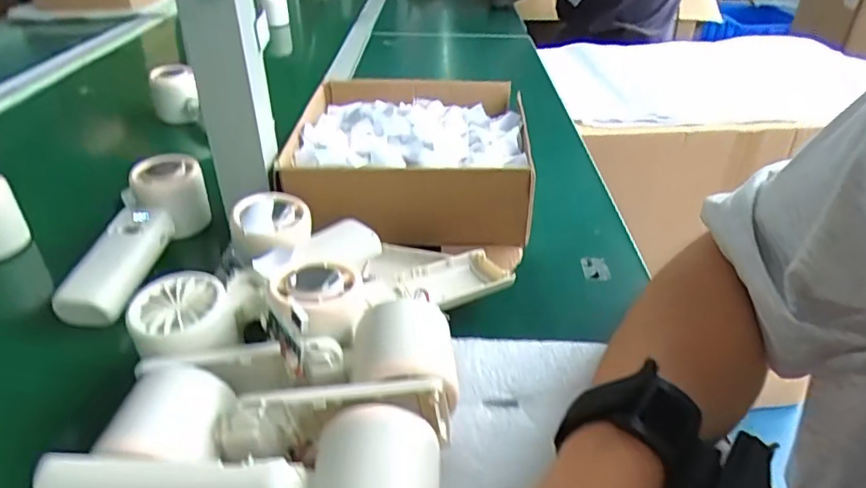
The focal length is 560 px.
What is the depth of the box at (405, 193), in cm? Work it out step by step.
Endpoints: (275, 169), (534, 169)
True size: about 24.6 cm
Size in pixels = 534 - 275 = 259 px
Depth = focal length * true size / size in pixels = 560 * 24.6 / 259 = 53.2 cm
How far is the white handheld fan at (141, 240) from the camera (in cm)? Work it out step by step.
Endpoints: (193, 156), (86, 327)
True size: about 15.8 cm
Size in pixels = sqrt((193 - 86)^2 + (327 - 156)^2) = 202 px
Depth = focal length * true size / size in pixels = 560 * 15.8 / 202 = 43.8 cm
